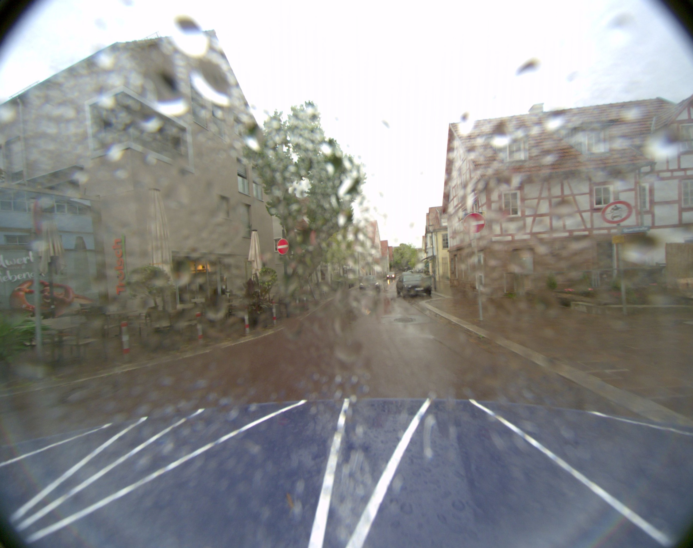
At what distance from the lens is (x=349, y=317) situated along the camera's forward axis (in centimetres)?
944

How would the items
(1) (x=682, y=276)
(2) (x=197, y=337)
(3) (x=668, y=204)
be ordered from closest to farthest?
(2) (x=197, y=337) < (1) (x=682, y=276) < (3) (x=668, y=204)

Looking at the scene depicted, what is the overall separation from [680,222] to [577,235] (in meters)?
5.63

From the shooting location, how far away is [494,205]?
11.6 m

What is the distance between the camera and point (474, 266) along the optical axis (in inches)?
560

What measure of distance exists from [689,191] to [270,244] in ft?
77.7

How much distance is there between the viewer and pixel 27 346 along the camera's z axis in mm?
4205

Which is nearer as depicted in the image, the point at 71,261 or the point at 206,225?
the point at 71,261

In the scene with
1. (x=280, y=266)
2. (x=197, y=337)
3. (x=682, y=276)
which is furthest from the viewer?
(x=280, y=266)

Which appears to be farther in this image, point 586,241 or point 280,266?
point 280,266

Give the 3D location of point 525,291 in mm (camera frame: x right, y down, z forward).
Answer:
(8534, 700, 11709)

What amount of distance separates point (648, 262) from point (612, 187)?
459 centimetres

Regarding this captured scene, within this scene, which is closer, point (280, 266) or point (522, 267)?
point (522, 267)

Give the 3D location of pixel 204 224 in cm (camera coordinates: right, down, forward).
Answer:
(-781, -281, 1325)

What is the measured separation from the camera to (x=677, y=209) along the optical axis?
38.7ft

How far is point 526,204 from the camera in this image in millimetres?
11442

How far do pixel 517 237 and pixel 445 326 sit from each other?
7.45 metres

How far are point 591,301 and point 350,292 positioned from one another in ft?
55.4

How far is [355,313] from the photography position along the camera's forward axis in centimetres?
1033

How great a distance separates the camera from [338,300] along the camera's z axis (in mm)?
16085

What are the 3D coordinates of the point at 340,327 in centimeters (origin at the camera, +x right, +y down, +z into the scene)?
(-25, 163, 788)

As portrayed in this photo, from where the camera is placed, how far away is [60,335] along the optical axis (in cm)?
481

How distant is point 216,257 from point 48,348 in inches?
363
